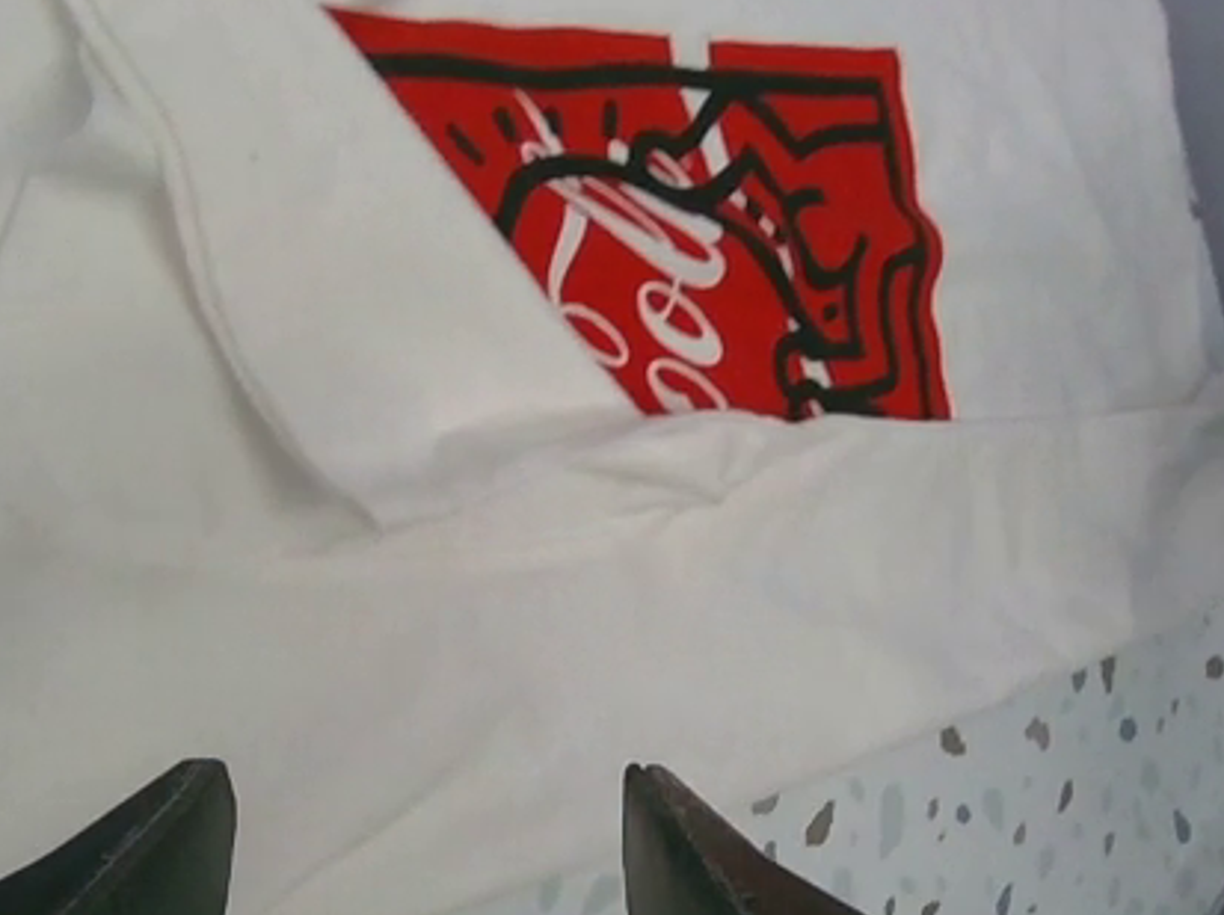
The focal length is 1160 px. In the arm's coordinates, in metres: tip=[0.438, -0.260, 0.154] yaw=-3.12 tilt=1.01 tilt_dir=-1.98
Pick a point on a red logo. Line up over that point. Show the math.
Red logo: pixel (715, 217)
Where the gripper would land: (110, 721)
Gap right in the image ≈ 0.190 m
Gap up in the image ≈ 0.155 m
Image right, in the arm's axes = (cos(yaw), sin(yaw)) = (cos(-3.12), sin(-3.12)) = (-1.000, -0.022)
Image up, in the arm's axes = (-sin(yaw), cos(yaw)) = (0.022, -1.000)
Move = gap right × image right + gap up × image up = 0.190 × (-1.000, -0.022) + 0.155 × (0.022, -1.000) = (-0.187, -0.159) m
New position = tip + move = (0.438, -0.260) + (-0.187, -0.159) = (0.251, -0.419) m
Length of the move = √((-0.187)² + (-0.159)²) = 0.245 m
Lined up already (within 0.02 m)? 0.245 ≥ 0.02, so no
